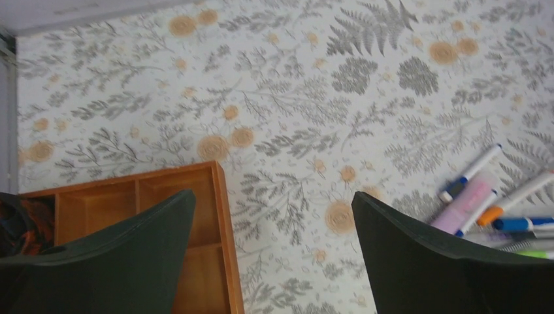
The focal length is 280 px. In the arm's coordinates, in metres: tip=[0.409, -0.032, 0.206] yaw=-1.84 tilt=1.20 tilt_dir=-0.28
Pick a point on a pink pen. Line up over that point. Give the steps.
Pink pen: at (453, 217)
Where the gripper would land: (273, 228)
Gap right in the picture ≈ 0.209 m
Gap up in the picture ≈ 0.011 m
Picture right, in the arm's axes = (cos(yaw), sin(yaw)) = (cos(-1.84), sin(-1.84)) = (-0.266, -0.964)
Picture up, in the arm's axes = (-sin(yaw), cos(yaw)) = (0.964, -0.266)
Move = gap right · picture right + gap up · picture up = 0.209 · (-0.266, -0.964) + 0.011 · (0.964, -0.266) = (-0.045, -0.204) m
Target = tip + move = (0.409, -0.032) + (-0.045, -0.204) = (0.364, -0.236) m
Distance to move = √((-0.045)² + (-0.204)²) = 0.209 m
Lined up before moving (within 0.02 m)? 0.209 ≥ 0.02, so no
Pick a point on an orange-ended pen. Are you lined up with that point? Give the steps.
Orange-ended pen: at (534, 184)
Where the gripper would land: (273, 228)
Gap right in the picture ≈ 0.330 m
Gap up in the picture ≈ 0.054 m
Picture right, in the arm's axes = (cos(yaw), sin(yaw)) = (cos(-1.84), sin(-1.84)) = (-0.266, -0.964)
Picture up, in the arm's axes = (-sin(yaw), cos(yaw)) = (0.964, -0.266)
Move = gap right · picture right + gap up · picture up = 0.330 · (-0.266, -0.964) + 0.054 · (0.964, -0.266) = (-0.036, -0.332) m
Target = tip + move = (0.409, -0.032) + (-0.036, -0.332) = (0.373, -0.364) m
Distance to move = √((-0.036)² + (-0.332)²) = 0.334 m
Lined up (within 0.02 m)? 0.334 ≥ 0.02, so no
